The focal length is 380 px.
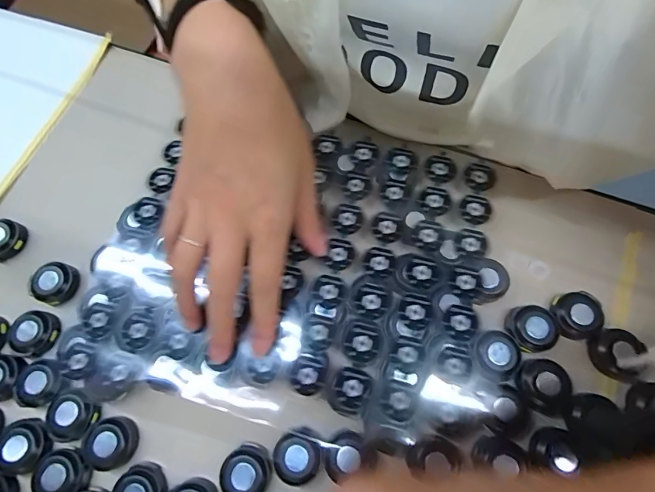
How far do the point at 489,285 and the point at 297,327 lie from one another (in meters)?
0.130

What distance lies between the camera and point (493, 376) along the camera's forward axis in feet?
0.761

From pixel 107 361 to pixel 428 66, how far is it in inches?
10.84

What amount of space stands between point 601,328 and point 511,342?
0.057 meters

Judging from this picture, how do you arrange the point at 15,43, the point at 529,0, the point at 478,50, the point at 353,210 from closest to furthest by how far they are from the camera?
the point at 529,0, the point at 478,50, the point at 353,210, the point at 15,43

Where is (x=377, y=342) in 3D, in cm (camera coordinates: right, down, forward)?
(3.2, 6.2, 24.1)

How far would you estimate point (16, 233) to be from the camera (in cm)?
27.9

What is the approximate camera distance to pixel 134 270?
0.864ft

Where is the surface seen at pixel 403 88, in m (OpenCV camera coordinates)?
(0.050, -0.105, 0.251)

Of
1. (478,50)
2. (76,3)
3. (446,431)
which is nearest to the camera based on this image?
(478,50)

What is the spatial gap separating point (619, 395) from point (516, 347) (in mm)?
71

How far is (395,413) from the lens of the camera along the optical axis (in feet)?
0.740

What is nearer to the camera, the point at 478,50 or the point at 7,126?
the point at 478,50

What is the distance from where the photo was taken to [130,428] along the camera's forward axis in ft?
0.771

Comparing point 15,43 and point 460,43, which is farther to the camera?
point 15,43

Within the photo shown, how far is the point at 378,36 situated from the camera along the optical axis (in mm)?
215

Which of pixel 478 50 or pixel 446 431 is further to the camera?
pixel 446 431

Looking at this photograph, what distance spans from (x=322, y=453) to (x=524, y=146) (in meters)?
0.218

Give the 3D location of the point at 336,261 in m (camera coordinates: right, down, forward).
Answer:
(0.006, 0.011, 0.260)

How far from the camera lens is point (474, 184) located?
275mm

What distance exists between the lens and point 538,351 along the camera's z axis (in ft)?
0.781

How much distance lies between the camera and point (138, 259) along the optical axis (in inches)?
10.45

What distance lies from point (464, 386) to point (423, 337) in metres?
0.036
